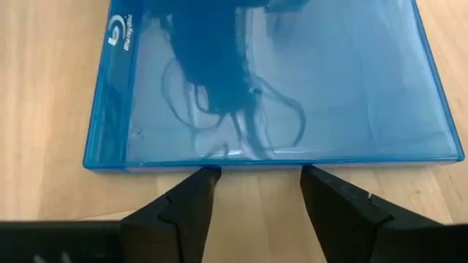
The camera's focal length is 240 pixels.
Query: Still short of the blue case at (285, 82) after the jaws advance 0.68 inches straight ahead? Answer yes or no.
Result: Yes.
Query: Would the gripper have to move left or right to meet the blue case?
Result: right
